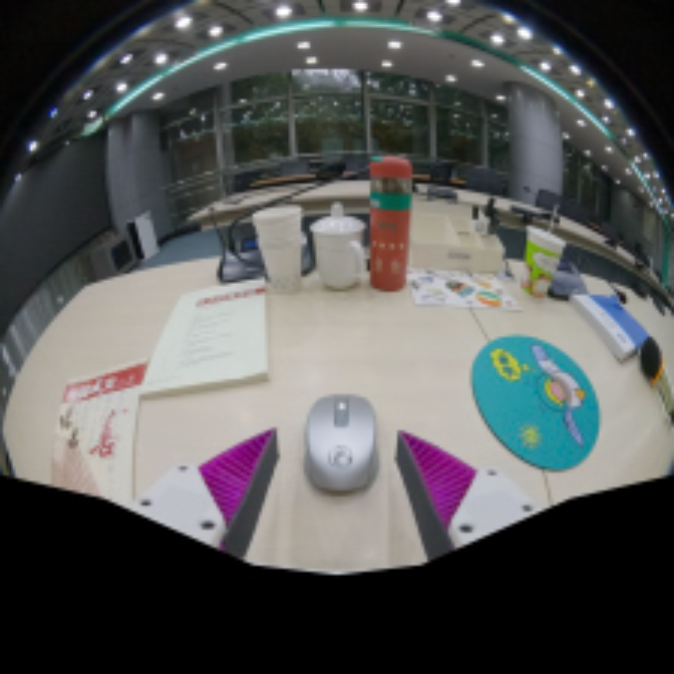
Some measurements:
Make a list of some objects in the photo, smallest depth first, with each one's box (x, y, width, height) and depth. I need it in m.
silver computer mouse: [304, 394, 75, 96]; 0.190 m
teal round mouse pad: [472, 337, 127, 132]; 0.243 m
red bottle: [370, 156, 42, 136]; 0.326 m
white paper notepad: [141, 280, 127, 117]; 0.347 m
white lidded mug: [310, 202, 57, 87]; 0.376 m
white paper cup: [259, 238, 45, 54]; 0.409 m
sticker sheet: [406, 268, 115, 42]; 0.449 m
beige box: [409, 208, 97, 66]; 0.504 m

